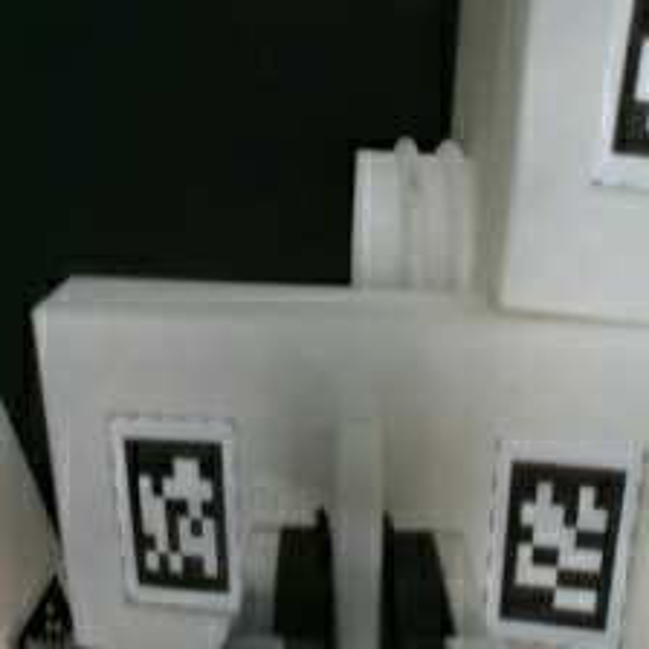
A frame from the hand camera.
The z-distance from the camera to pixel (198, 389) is eighty millimetres.
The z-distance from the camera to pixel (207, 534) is eighty-five millimetres.
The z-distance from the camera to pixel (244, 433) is eighty-one millimetres.
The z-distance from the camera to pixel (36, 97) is one hundred thirty-four millimetres.
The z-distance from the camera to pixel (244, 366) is seventy-eight millimetres.
